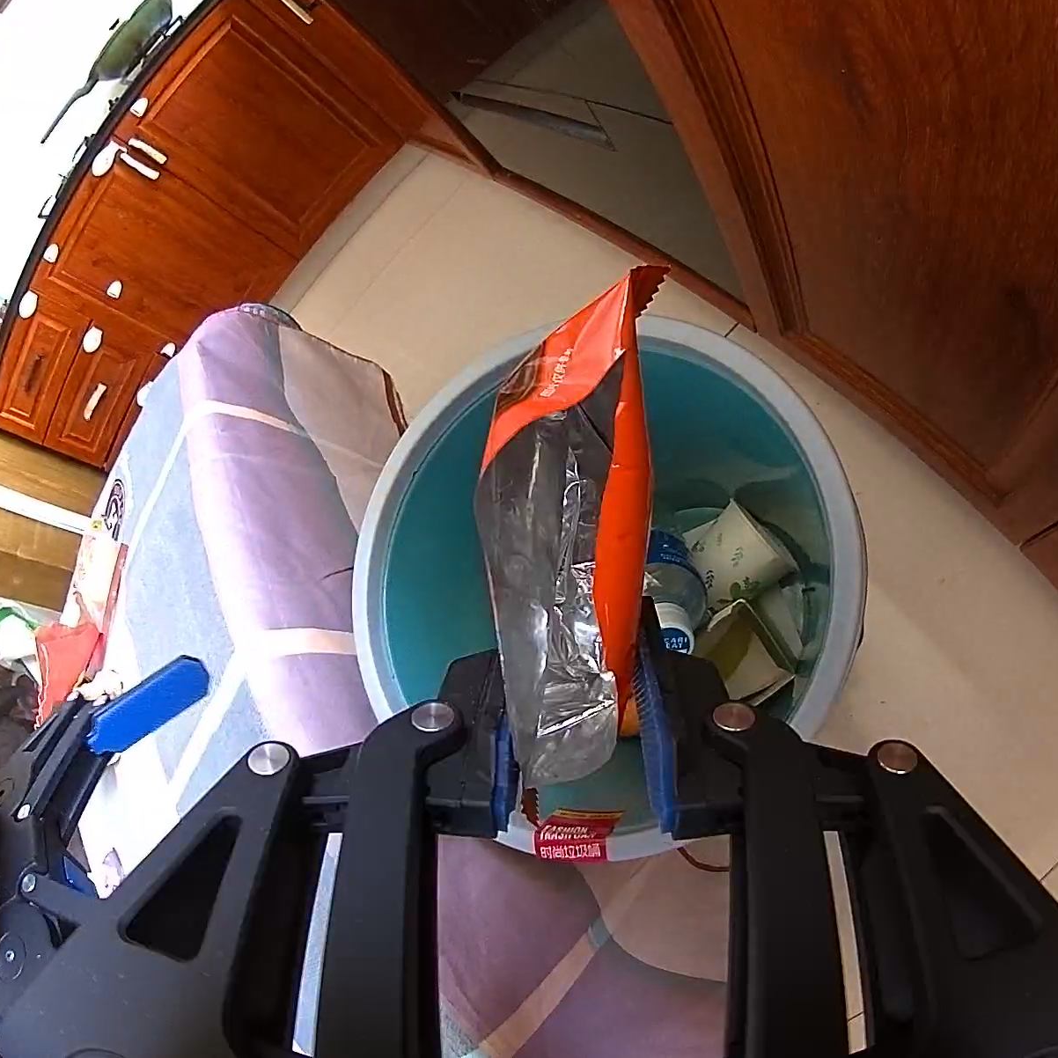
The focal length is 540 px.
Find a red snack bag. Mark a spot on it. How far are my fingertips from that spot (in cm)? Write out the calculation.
Where the fingertips would meet: pixel (585, 629), depth ≈ 12.9 cm
Red snack bag: pixel (566, 467), depth ≈ 8.6 cm
Ahead = object depth - fingertip depth = 8.6 - 12.9 = -4.3 cm
Right of the fingertips ≈ -0.3 cm
Down from the fingertips ≈ -3.8 cm
Distance = √(ahead² + right² + down²) = √((-4.3)² + (-0.3)² + (-3.8)²) = 5.7 cm
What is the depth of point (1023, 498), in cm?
34.2
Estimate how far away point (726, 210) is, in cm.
38.3
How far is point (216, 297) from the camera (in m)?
1.108
